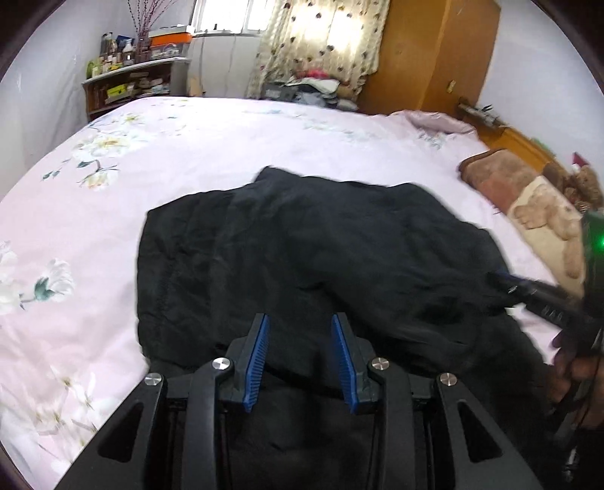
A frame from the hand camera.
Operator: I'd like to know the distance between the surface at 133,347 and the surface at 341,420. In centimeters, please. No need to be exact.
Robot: 17 cm
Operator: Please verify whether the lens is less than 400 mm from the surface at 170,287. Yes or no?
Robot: Yes
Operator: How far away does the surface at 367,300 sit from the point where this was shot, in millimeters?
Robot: 151 mm
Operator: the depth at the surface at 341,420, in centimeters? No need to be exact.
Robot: 11 cm
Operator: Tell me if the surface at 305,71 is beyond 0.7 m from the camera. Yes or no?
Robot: Yes
